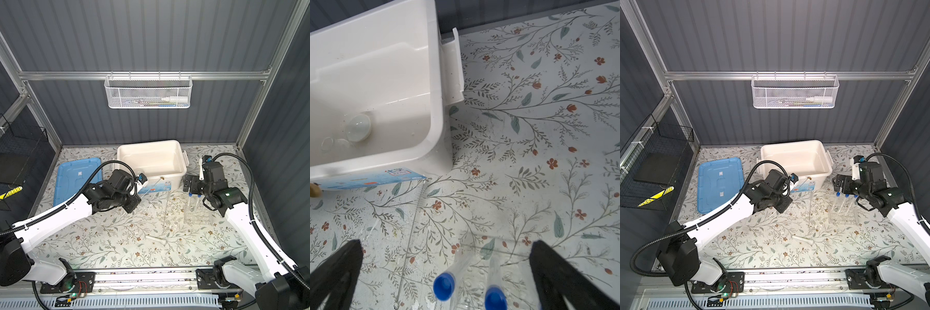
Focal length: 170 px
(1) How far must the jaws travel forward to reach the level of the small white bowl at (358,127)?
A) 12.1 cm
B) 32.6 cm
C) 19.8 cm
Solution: B
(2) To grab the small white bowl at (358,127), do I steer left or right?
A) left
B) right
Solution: A
